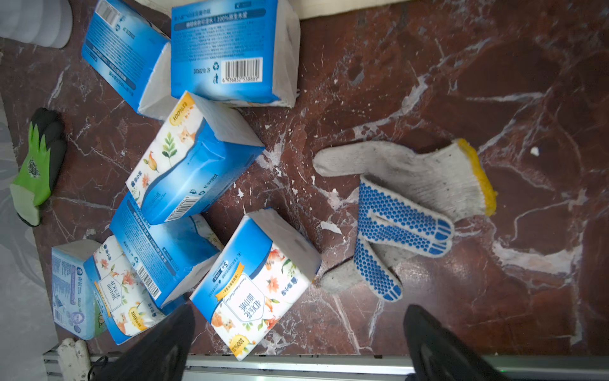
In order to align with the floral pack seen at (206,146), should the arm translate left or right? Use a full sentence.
In the photo, the floral pack seen at (206,146) is found to the left of the gripper.

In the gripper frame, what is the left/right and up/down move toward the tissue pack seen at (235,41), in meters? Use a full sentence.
The in-plane displacement from the gripper axis to the tissue pack seen at (235,41) amounts to 0.06 m left and 0.12 m up.

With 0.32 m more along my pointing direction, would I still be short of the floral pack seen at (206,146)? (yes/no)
no

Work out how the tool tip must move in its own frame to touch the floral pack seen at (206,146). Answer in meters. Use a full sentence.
The fingertips will meet the floral pack seen at (206,146) after a gripper-frame move of 0.09 m left, 0.03 m up and 0.14 m forward.

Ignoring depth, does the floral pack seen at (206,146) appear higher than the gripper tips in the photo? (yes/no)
Yes.

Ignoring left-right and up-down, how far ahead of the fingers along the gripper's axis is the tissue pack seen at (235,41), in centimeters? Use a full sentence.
Counting only the direction the gripper points, the tissue pack seen at (235,41) is ahead of the jaw tips by 18 cm.

